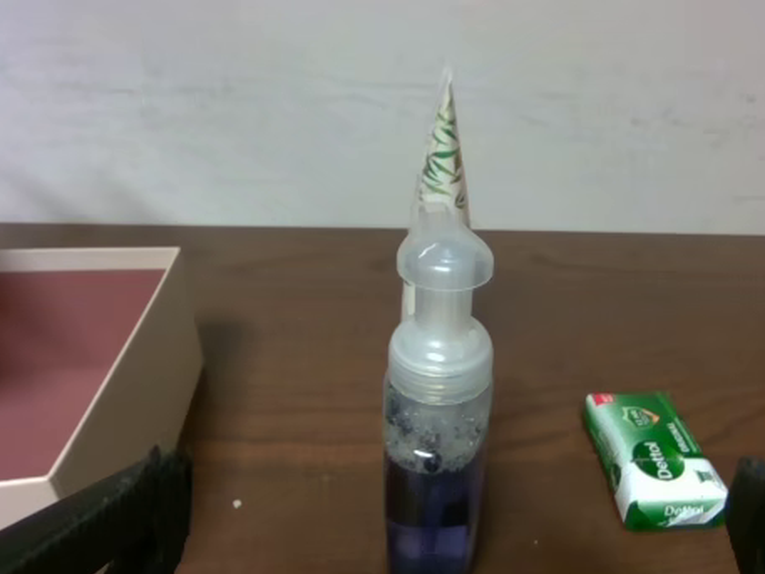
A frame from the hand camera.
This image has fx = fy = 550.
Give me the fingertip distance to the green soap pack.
22.6 cm
